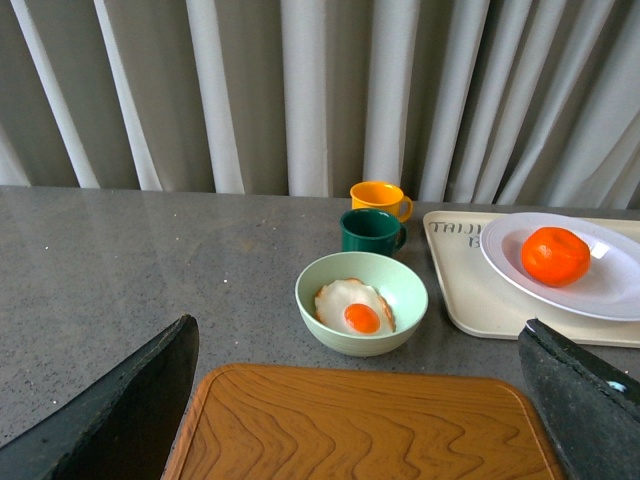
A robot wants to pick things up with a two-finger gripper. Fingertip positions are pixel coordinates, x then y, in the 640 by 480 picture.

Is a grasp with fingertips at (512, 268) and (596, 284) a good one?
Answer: No

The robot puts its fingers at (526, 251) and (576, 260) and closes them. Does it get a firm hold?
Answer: No

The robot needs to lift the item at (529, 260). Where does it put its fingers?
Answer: [[518, 244], [590, 278]]

